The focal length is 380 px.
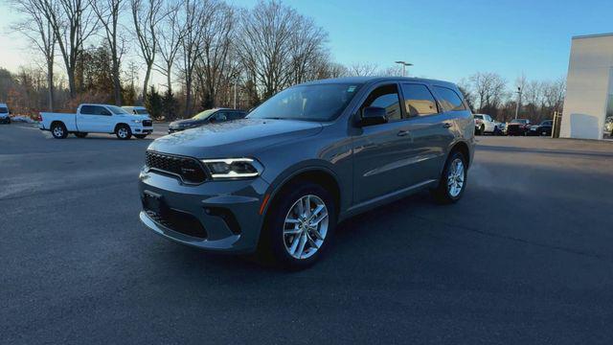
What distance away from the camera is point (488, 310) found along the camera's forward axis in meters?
2.94

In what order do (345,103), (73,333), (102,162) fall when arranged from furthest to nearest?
(102,162), (345,103), (73,333)

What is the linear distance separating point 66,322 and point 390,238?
3.28m

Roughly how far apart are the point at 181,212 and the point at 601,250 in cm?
453

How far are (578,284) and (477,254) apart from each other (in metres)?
0.91

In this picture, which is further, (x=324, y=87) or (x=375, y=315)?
(x=324, y=87)

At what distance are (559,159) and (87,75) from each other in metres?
61.0

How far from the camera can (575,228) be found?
5.10 meters

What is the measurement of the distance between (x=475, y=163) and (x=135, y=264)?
421 inches

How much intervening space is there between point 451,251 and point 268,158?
91.7 inches

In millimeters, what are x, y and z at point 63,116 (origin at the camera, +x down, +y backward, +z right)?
(-2878, -19547, -12472)

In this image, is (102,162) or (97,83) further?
(97,83)

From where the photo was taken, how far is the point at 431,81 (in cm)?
581

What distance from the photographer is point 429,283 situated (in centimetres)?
337

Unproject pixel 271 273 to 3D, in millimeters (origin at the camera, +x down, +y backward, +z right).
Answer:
(937, -3529, -324)

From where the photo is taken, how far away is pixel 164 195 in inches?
131

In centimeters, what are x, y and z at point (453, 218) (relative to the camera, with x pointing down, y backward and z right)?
(65, -544, 210)

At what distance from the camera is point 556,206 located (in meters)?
6.33

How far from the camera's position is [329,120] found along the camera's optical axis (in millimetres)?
3982

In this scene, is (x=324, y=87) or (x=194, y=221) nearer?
(x=194, y=221)

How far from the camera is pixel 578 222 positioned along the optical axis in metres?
5.39

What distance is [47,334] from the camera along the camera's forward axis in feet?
8.35

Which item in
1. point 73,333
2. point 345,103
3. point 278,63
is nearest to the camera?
point 73,333
